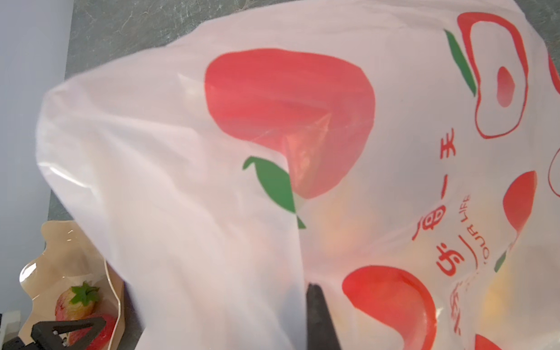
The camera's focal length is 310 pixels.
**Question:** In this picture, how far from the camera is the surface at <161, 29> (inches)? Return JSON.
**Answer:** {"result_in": 19.7}

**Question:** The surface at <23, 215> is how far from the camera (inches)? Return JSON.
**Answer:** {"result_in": 27.2}

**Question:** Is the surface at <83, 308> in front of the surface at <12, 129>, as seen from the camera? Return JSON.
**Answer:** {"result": true}

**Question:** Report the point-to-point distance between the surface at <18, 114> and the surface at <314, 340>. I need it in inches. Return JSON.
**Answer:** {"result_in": 32.4}

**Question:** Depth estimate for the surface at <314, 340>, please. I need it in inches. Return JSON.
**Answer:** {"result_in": 2.8}

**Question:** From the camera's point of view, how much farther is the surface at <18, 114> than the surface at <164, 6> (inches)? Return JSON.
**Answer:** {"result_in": 6.4}

